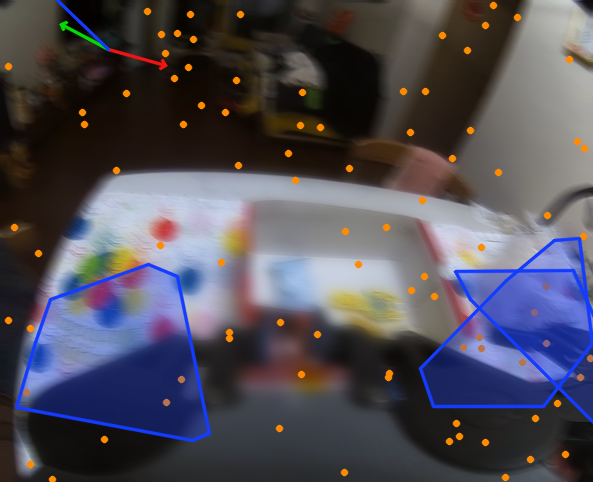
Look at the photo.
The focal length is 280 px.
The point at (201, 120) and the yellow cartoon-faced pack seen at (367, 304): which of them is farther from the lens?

The point at (201, 120) is further.

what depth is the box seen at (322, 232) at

Approximately 42.4cm.

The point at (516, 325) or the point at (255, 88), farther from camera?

The point at (255, 88), by depth.

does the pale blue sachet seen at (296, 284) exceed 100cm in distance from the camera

no

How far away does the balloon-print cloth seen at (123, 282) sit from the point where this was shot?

It's 35.7cm away.

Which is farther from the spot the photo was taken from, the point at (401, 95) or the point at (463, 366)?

The point at (401, 95) is the more distant one.

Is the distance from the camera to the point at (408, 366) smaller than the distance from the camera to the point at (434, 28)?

yes

